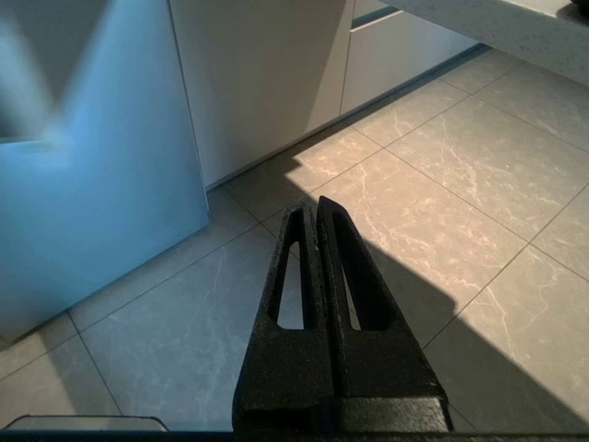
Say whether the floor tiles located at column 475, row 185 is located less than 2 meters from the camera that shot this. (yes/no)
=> Yes
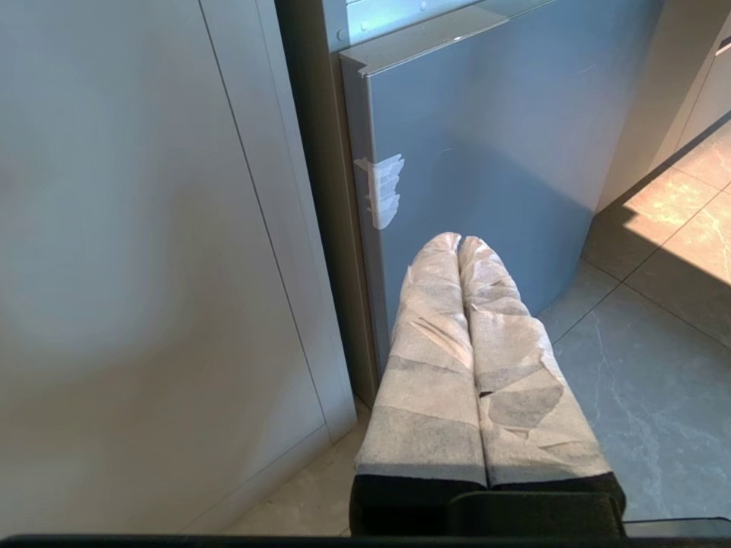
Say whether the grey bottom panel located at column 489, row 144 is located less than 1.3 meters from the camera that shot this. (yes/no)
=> Yes
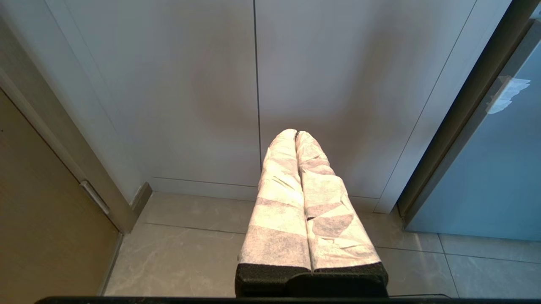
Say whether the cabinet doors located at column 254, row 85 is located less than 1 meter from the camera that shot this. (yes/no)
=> Yes
